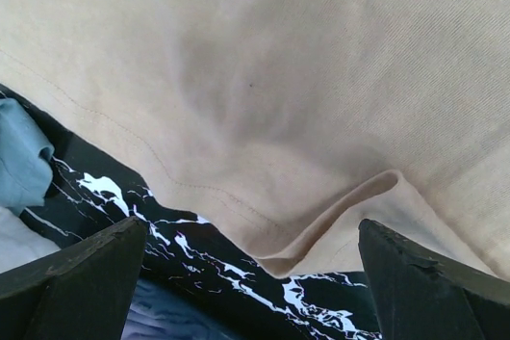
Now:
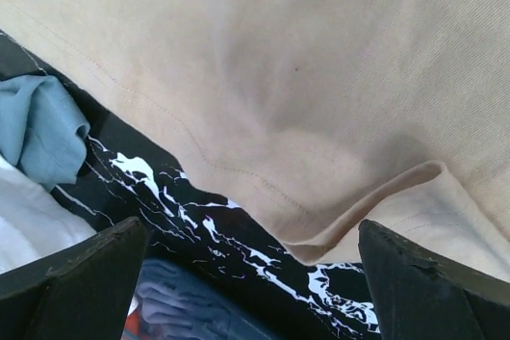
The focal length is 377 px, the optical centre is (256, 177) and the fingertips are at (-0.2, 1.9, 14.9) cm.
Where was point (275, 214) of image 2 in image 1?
[244, 228]
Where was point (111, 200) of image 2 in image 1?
[82, 221]
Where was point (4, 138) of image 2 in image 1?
out of view
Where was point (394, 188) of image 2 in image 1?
[356, 199]
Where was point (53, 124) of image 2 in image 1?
[16, 147]
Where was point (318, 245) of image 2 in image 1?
[287, 257]
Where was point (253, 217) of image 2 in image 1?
[223, 232]
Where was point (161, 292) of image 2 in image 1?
[136, 312]
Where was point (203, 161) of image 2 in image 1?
[168, 179]
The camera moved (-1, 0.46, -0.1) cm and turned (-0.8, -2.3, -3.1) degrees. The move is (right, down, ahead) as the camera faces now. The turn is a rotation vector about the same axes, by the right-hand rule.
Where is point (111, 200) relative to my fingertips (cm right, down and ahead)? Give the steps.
In image 1: (82, 221)
Lens distortion: small
Corrected for the turn = (82, 221) rotated by (0.8, 2.3, 3.1) degrees = (98, 206)
Parallax in x = 98 - 111 = -13 px
Pixels from centre = 98 - 256 = -158 px
Depth = (focal length * move right - pixels from centre * move ahead) / parallax = (377 * (-1) - (-158) * (-0.1)) / (-13) = (-377 - 15.8) / (-13) = -392.8 / (-13) = 30.2 cm
Right of the camera = (x - centre x) * depth / focal length = (111 - 256) * 30.2 / 377 = -11.6 cm
Down from the camera = (y - centre y) * depth / focal length = (200 - 177) * 30.2 / 377 = 1.8 cm
Offset = (right, down, depth) - fingertips = (-11.6, 1.8, 30.2) - (-0.2, 1.9, 14.9) = (-11.4, -0.1, 15.3) cm
If I closed now, would that point be between the fingertips? no
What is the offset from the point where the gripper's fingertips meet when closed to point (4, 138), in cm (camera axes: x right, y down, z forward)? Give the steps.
In image 1: out of view, so can't triangulate
Depth by eye: about 27.2 cm
Right of the camera: about -18.5 cm
Down from the camera: about -2.9 cm
Offset = (right, down, depth) - fingertips = (-18.5, -2.9, 27.2) - (-0.2, 1.9, 14.9) = (-18.3, -4.8, 12.3) cm
If I closed now, would that point be between the fingertips? no
